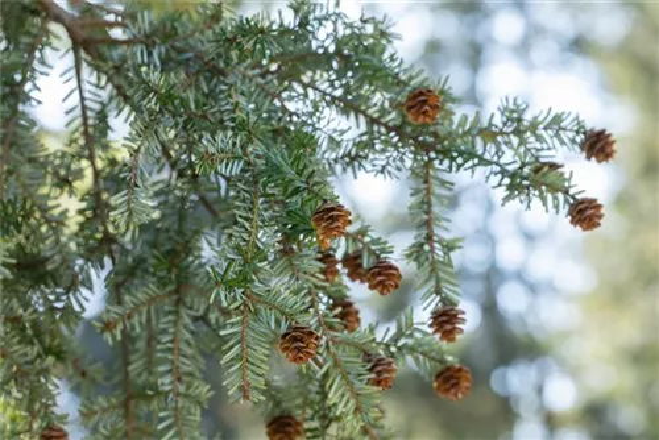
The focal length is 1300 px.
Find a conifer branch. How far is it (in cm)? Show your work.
Location: (245, 352)
Edge pixels: (245, 401), (247, 291)
Size in pixels = sqrt((247 - 245)^2 + (401 - 291)^2) = 110 px
Real size: about 5.1 cm
Distance = focal length * real size / size in pixels = 1300 * 5.1 / 110 = 60.3 cm
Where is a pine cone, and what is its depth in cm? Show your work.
Location: (330, 223)
Edge pixels: (320, 248), (339, 203)
Size in pixels = sqrt((339 - 320)^2 + (248 - 203)^2) = 49 px
Real size: about 2.2 cm
Distance = focal length * real size / size in pixels = 1300 * 2.2 / 49 = 58.4 cm
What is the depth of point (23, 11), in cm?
78.9
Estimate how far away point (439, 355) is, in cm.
74.1
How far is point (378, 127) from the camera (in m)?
0.751
